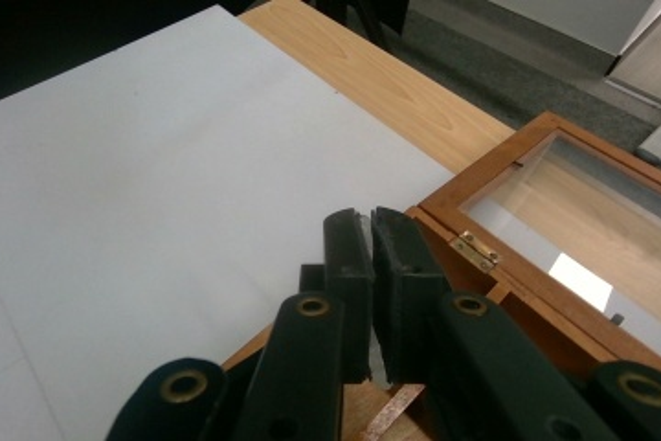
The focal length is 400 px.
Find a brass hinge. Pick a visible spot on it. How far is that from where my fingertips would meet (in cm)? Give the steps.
Where the fingertips would meet: at (361, 243), depth ≈ 11.2 cm
Brass hinge: at (478, 250), depth ≈ 21.5 cm
Ahead = object depth − fingertip depth = 21.5 − 11.2 = 10.3 cm
Right of the fingertips ≈ 7.1 cm
Down from the fingertips ≈ 1.0 cm
Distance = √(ahead² + right² + down²) = √(10.3² + 7.1² + 1.0²) = 12.5 cm
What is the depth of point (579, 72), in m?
1.37
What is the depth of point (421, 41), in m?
1.47
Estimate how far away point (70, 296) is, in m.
0.26
